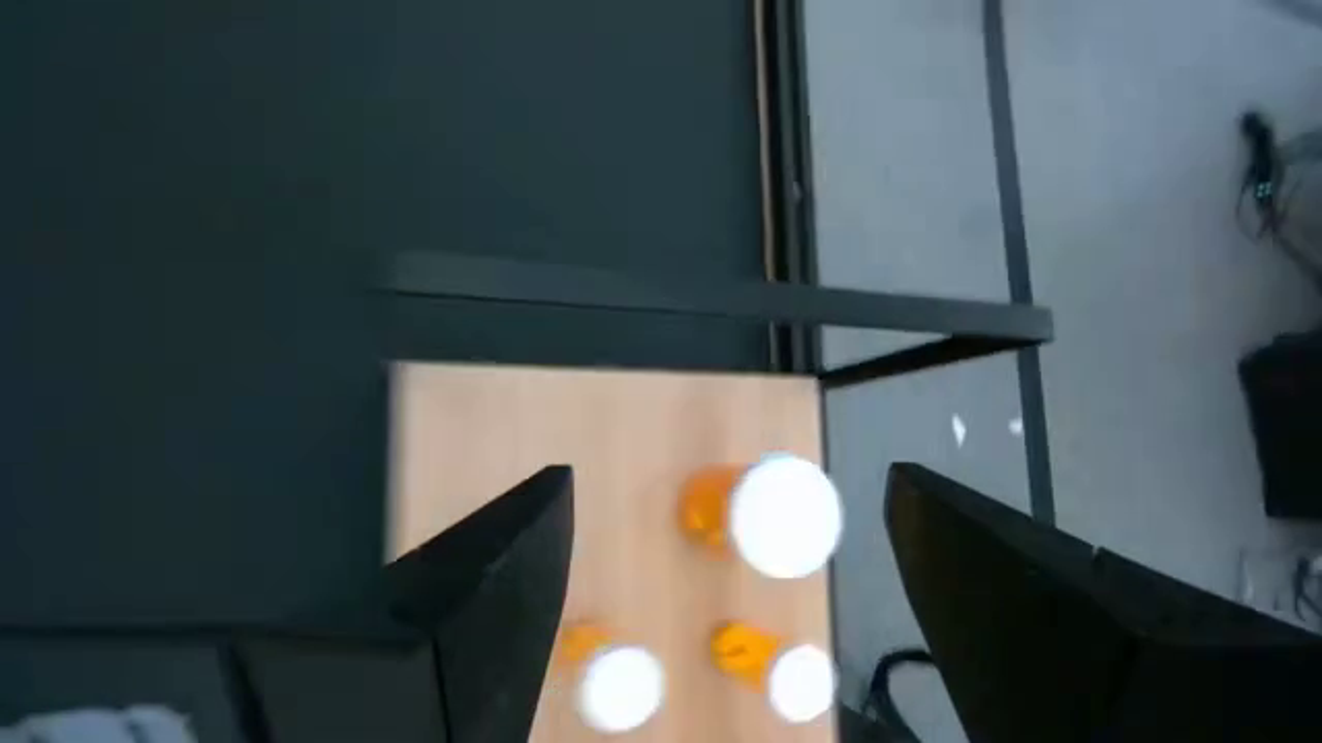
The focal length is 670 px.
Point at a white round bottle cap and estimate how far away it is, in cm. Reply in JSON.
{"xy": [800, 684], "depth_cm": 24.5}
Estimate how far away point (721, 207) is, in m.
0.385
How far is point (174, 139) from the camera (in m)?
0.294
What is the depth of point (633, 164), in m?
0.370
